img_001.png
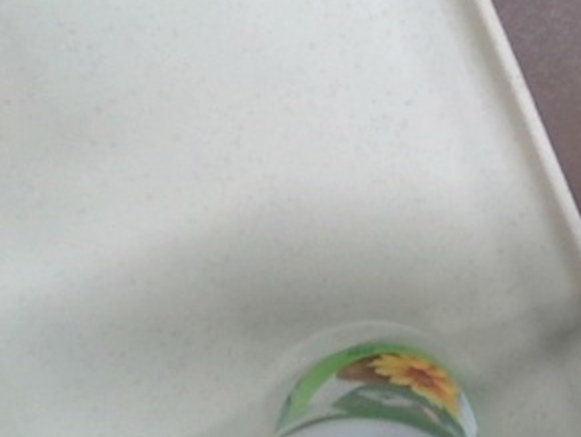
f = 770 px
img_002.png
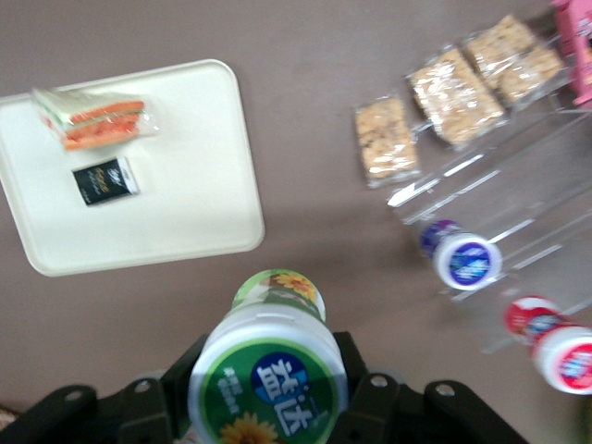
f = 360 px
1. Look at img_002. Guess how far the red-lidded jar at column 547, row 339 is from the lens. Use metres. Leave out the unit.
0.304
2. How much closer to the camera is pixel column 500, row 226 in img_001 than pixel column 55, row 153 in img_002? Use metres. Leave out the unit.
0.333
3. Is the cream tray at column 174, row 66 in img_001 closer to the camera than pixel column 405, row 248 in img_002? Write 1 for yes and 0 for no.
1
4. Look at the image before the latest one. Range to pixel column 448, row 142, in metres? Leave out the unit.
0.185
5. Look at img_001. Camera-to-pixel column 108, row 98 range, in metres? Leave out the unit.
0.198
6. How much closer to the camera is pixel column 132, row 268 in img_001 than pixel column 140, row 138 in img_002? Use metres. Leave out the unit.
0.303
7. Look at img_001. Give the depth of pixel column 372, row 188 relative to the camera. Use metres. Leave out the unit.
0.190
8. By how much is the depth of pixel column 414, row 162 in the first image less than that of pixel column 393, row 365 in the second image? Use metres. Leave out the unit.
0.374
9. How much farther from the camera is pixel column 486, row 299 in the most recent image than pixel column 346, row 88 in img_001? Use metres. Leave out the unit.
0.335
